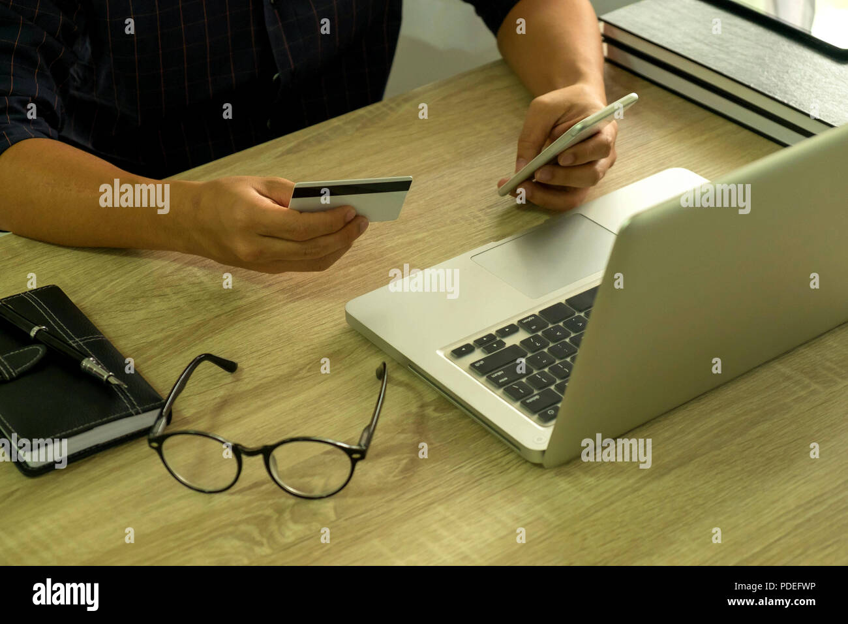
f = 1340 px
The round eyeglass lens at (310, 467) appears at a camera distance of 86.4 cm.
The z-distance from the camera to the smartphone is 100.5 cm.
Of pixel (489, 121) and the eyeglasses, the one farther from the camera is pixel (489, 121).
